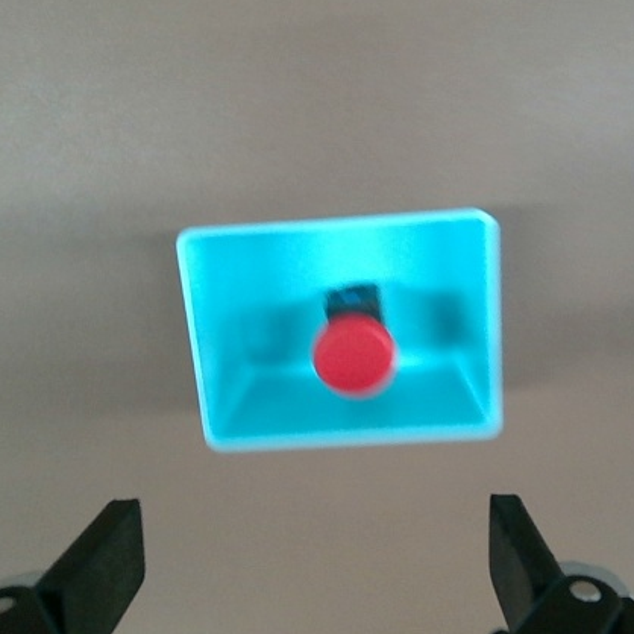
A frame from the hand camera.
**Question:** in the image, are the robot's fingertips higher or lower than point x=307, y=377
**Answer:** Lower.

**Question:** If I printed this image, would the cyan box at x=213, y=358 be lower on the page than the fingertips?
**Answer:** No.

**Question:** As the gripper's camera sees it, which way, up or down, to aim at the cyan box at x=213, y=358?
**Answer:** Up.

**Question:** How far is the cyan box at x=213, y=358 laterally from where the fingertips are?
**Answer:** Left: 0.062 meters.

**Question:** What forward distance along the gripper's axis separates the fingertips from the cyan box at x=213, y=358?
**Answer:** 0.134 meters.

